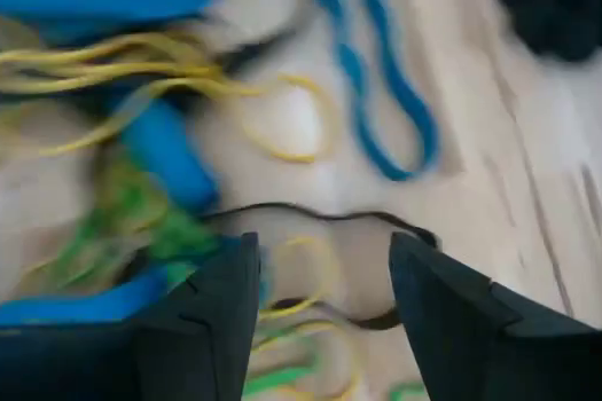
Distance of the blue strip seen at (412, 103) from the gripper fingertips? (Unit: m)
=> 0.131 m
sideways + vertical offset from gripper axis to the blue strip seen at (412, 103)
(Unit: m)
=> right by 0.054 m, up by 0.030 m
